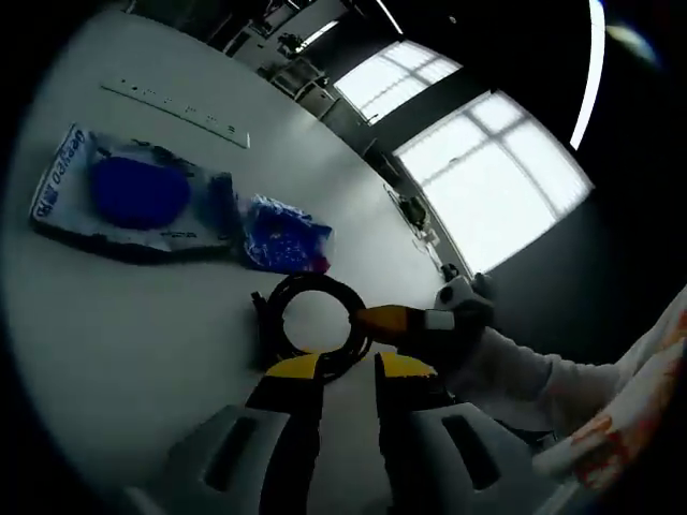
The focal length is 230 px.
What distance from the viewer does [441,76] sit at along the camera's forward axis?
234.7cm

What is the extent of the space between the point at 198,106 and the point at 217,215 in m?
0.243

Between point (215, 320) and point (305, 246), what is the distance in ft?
0.515

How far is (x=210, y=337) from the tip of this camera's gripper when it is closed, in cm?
10.3

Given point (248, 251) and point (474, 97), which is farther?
point (474, 97)

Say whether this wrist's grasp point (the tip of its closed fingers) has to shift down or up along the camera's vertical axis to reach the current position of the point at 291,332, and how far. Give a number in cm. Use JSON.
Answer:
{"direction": "down", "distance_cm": 2.5}

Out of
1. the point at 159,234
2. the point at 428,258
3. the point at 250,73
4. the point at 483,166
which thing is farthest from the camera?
the point at 483,166

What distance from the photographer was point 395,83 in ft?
8.998

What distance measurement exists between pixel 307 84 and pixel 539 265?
3443 mm

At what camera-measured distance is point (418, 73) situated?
100.72 inches

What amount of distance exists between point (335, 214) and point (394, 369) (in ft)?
1.299

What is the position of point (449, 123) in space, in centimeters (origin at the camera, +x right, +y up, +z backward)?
(122.7, 163.0, -227.2)

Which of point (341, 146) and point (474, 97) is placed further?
point (474, 97)

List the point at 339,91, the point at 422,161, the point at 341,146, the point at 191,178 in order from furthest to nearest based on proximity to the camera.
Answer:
the point at 339,91
the point at 422,161
the point at 341,146
the point at 191,178

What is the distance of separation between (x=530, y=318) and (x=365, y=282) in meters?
2.020

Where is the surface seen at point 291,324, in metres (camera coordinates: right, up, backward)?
(-0.059, -0.069, -0.214)

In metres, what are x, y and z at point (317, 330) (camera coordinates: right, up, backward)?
(-0.036, -0.083, -0.240)

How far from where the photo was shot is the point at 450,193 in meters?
2.195

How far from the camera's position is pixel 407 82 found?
8.657ft

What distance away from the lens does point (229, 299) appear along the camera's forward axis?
17.1cm

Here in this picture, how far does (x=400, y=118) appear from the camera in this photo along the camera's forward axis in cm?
256.4

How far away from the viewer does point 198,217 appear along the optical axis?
171mm

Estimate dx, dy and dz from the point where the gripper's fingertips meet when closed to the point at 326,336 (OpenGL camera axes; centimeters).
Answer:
(-2.4, -4.2, -12.3)

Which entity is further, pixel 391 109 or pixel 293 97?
pixel 391 109

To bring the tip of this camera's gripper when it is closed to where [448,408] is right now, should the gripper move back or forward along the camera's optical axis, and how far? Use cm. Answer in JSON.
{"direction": "back", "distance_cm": 6.5}

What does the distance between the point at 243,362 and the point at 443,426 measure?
0.153m

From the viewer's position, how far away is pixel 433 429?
50 millimetres
